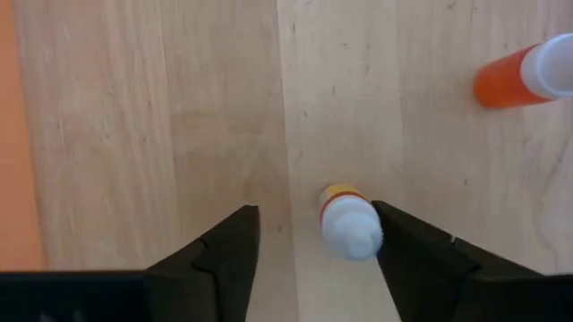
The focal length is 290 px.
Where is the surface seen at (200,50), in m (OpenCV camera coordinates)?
(-0.034, -0.044, 0.112)

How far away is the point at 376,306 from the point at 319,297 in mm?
23

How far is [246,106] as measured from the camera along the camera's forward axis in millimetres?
112

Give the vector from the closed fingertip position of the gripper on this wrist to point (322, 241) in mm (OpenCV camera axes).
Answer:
(3, 13, 5)

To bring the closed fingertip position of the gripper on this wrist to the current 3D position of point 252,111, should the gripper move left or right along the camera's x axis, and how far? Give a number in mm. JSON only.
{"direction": "left", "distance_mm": 25}

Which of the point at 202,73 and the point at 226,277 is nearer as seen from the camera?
the point at 226,277

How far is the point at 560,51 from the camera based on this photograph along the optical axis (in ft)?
0.259

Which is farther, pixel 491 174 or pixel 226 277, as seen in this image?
pixel 491 174

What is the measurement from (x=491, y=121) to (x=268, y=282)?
4.21 inches

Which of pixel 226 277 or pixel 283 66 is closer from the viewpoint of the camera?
pixel 226 277

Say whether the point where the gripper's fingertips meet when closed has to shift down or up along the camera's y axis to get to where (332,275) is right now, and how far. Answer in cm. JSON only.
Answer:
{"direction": "down", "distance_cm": 2.7}

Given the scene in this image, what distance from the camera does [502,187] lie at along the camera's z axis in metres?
0.110

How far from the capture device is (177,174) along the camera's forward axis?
0.115 meters

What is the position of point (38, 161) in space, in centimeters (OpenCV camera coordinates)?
(-10.3, -0.1, 11.8)

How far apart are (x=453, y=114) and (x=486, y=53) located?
0.026 metres

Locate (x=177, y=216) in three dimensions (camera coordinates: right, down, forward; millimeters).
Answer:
(-45, 22, 116)

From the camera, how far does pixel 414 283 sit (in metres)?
0.076

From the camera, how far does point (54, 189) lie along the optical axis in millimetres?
118

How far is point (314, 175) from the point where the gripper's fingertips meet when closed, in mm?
14

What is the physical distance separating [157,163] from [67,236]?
50 millimetres

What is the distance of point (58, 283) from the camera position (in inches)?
1.35

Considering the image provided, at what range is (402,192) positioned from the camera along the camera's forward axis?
112mm

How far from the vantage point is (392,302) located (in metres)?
0.114

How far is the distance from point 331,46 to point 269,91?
0.097 feet

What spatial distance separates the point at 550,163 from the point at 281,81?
0.107m
